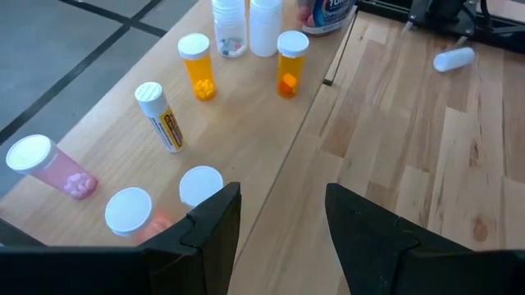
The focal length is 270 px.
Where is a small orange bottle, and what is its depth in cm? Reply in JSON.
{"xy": [194, 43], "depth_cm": 22.2}
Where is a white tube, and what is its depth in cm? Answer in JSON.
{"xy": [454, 58], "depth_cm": 48.1}
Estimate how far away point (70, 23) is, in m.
1.91
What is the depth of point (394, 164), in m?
0.40
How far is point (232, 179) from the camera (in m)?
0.23
